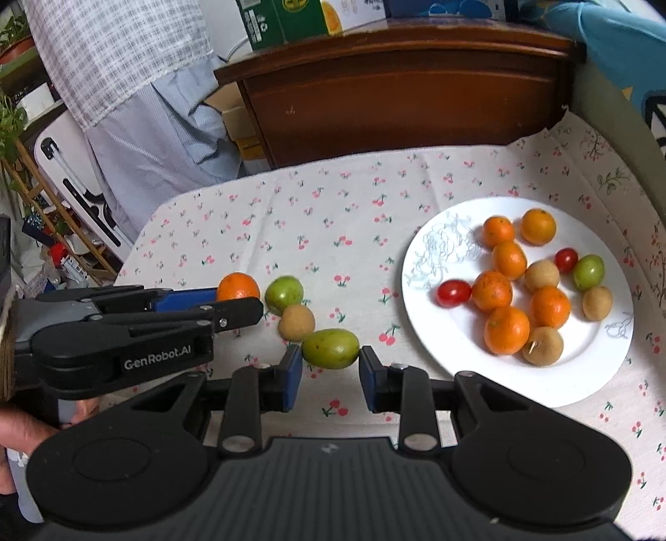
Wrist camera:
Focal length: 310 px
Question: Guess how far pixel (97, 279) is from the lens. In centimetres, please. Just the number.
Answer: 92.0

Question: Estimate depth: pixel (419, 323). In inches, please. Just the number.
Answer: 8.2

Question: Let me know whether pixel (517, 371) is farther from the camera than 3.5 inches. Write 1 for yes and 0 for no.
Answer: 1

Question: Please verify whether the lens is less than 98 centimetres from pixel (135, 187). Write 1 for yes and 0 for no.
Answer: 1

